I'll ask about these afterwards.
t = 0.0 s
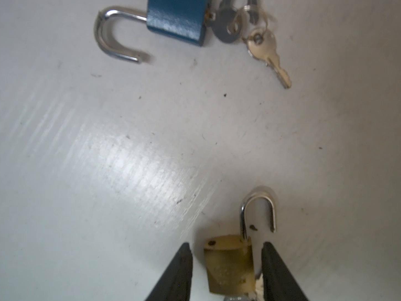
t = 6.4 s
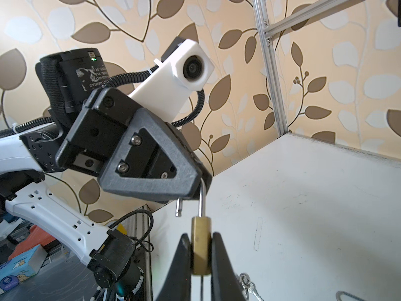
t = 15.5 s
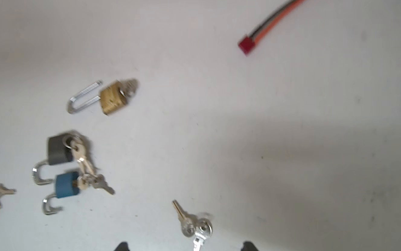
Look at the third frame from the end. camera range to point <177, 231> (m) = 0.105
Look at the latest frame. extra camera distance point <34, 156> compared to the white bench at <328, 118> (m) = 0.077
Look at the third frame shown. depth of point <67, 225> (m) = 0.205
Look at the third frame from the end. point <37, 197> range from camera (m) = 0.111
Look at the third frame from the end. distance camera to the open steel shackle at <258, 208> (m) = 0.097
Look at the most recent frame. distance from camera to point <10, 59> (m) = 0.312
